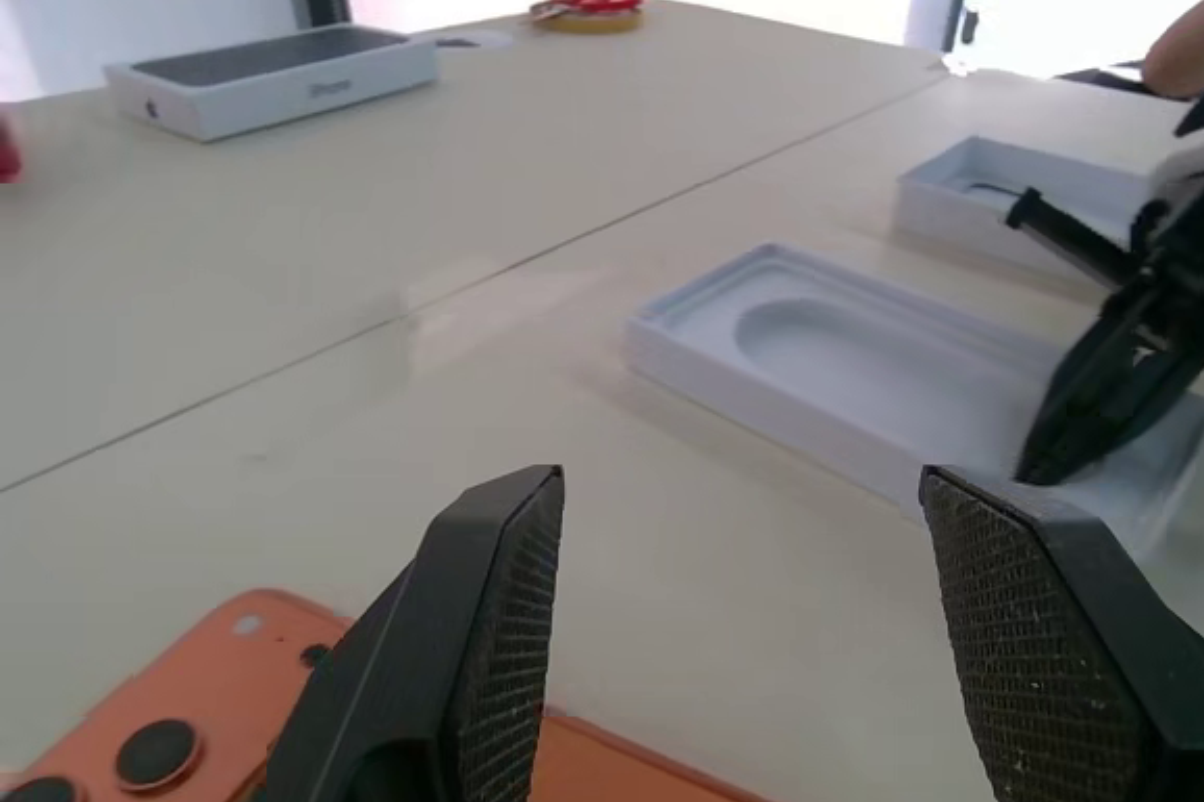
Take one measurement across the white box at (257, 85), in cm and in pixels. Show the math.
True size ≈ 20.1 cm
Opposite edges: (121, 110), (433, 54)
Apparent size = √((433 - 121)² + (110 - 54)²) = 317 px
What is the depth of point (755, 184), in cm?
45.6
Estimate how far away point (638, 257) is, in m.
0.376
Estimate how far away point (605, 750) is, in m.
0.167
